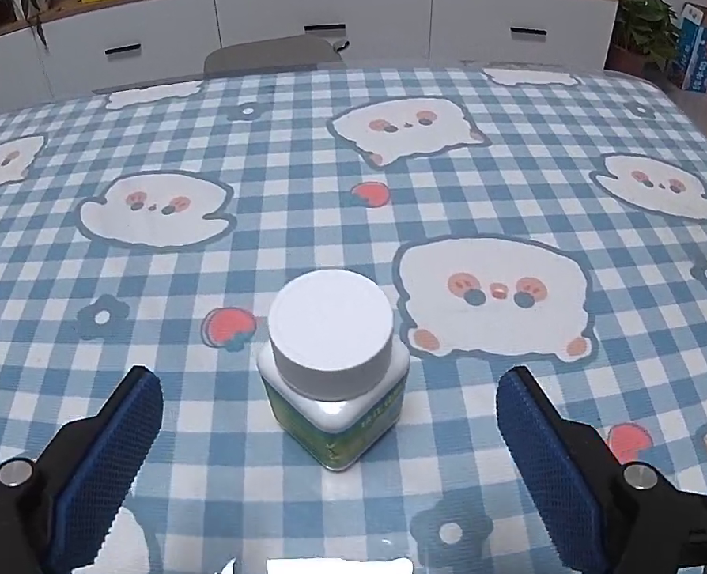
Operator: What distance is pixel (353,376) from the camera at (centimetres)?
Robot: 13.7 centimeters
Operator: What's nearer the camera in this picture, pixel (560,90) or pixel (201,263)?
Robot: pixel (201,263)
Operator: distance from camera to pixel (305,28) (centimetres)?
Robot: 115.4 centimeters
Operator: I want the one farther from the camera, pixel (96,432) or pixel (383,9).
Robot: pixel (383,9)
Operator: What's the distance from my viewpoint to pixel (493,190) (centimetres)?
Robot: 28.6 centimeters
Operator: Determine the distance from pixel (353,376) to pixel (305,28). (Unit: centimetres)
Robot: 124.3 centimeters
